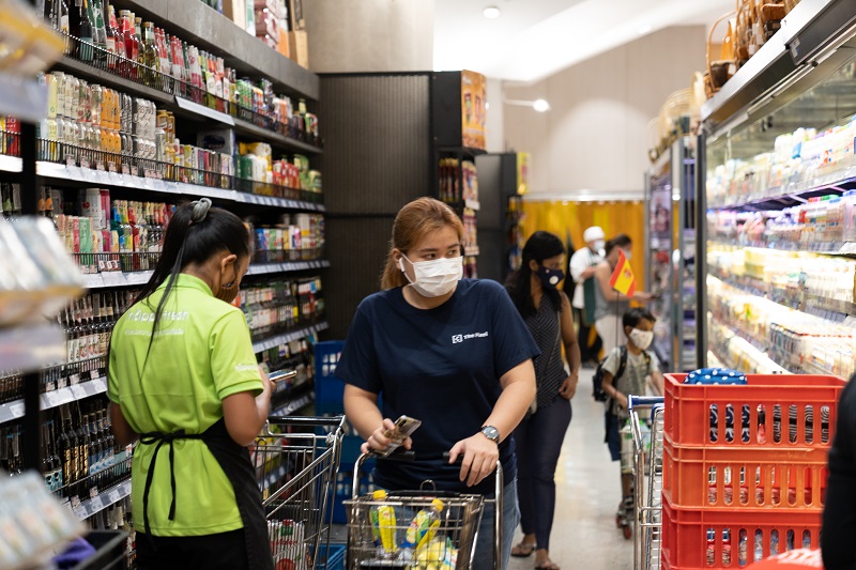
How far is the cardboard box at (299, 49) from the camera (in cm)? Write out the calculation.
Edge pixels: (298, 29), (300, 66)
Physical span ≈ 26.9 cm
Span in pixels = √((300 - 298)² + (66 - 29)²) = 37 px
Focal length ≈ 1030 px
Distance = focal length × physical span / span in pixels = 1030 × 26.9 / 37 = 748.8 cm
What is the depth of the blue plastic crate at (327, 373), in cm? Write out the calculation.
Edge pixels: (329, 340), (328, 414)
Physical span ≈ 41.5 cm
Span in pixels = √((329 - 328)² + (414 - 340)²) = 74 px
Distance = focal length × physical span / span in pixels = 1030 × 41.5 / 74 = 577.6 cm
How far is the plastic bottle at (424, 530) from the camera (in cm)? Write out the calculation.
Edge pixels: (439, 499), (406, 549)
Physical span ≈ 14.4 cm
Span in pixels = √((439 - 406)² + (549 - 499)²) = 60 px
Distance = focal length × physical span / span in pixels = 1030 × 14.4 / 60 = 247.2 cm
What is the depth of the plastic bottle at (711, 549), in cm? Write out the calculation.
Edge pixels: (711, 527), (710, 567)
Physical span ≈ 10.8 cm
Span in pixels = √((711 - 710)² + (567 - 527)²) = 40 px
Distance = focal length × physical span / span in pixels = 1030 × 10.8 / 40 = 278.1 cm
